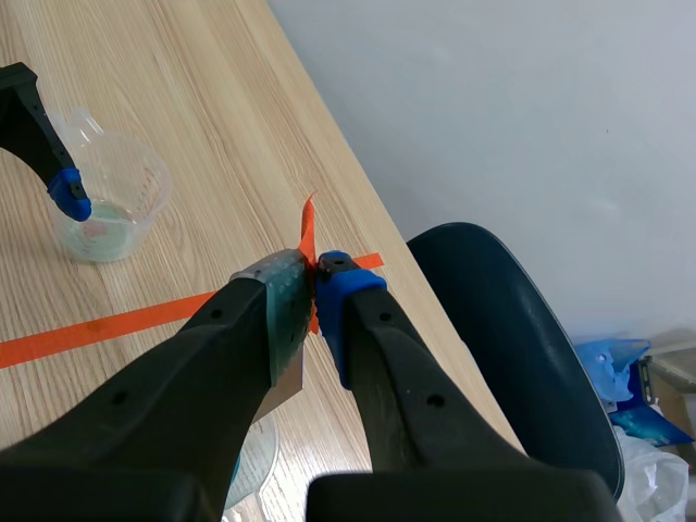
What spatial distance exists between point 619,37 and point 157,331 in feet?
3.228

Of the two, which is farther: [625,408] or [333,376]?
[625,408]

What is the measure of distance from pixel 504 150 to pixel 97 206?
942mm

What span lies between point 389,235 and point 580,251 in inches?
38.94

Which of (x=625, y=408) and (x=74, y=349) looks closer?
(x=74, y=349)

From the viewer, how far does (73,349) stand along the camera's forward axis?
338 millimetres

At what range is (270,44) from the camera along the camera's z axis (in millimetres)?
701

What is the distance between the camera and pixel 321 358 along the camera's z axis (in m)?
0.454

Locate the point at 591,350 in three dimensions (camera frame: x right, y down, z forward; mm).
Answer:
(980, 382, 1751)

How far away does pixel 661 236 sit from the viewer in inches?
49.68

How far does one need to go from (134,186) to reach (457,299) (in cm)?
43.7

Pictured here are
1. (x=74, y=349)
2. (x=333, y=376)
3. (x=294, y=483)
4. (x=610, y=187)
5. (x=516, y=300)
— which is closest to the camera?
(x=74, y=349)

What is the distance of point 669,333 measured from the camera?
167.6 centimetres

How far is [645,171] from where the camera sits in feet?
3.561

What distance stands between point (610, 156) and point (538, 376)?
2.475 ft

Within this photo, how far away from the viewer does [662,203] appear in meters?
1.162

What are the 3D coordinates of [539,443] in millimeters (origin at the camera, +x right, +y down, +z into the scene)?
(244, 243, 556)

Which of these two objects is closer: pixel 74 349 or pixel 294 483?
pixel 74 349

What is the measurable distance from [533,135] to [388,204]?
43.0cm

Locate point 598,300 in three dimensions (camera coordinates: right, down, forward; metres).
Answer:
(0.892, 0.154, 1.544)

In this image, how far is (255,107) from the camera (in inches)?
23.74

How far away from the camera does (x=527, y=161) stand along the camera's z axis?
1.096 metres

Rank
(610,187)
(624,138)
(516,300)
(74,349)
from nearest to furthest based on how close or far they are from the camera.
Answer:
(74,349)
(516,300)
(624,138)
(610,187)
